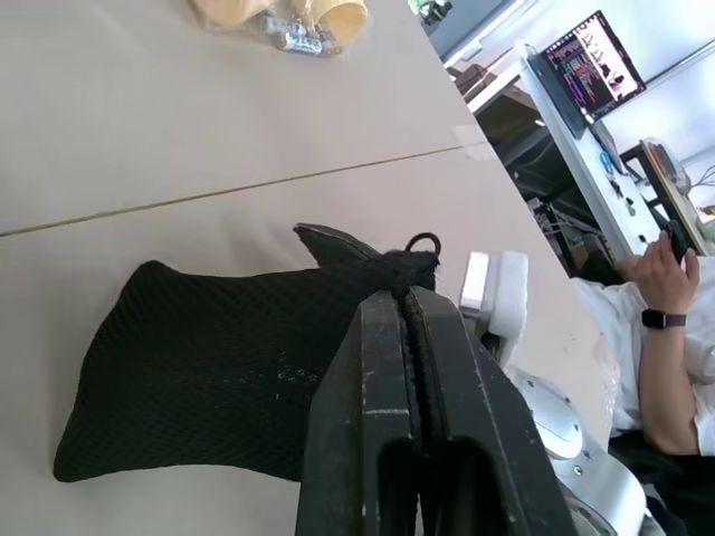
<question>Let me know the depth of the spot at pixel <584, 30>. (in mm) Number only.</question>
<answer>1355</answer>
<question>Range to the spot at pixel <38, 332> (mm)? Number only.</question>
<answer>160</answer>
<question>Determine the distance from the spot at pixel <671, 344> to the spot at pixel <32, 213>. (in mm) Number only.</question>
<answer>1031</answer>
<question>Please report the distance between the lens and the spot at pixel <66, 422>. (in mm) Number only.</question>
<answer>153</answer>
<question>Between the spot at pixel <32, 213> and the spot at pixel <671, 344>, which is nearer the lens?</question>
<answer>spot at pixel <32, 213></answer>
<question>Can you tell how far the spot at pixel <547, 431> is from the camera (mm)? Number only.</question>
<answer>225</answer>
